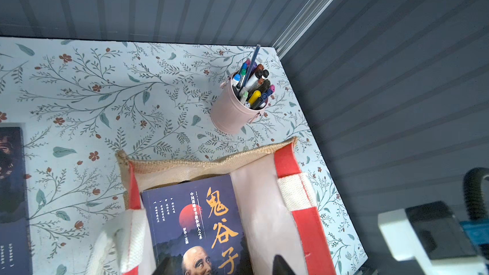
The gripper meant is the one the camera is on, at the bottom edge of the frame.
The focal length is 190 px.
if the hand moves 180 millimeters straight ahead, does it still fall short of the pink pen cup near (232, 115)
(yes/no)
yes

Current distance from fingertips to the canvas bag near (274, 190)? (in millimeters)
157 millimeters

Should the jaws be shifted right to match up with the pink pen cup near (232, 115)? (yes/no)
yes

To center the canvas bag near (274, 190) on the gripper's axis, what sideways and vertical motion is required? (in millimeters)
65 millimeters to the right, 55 millimeters down

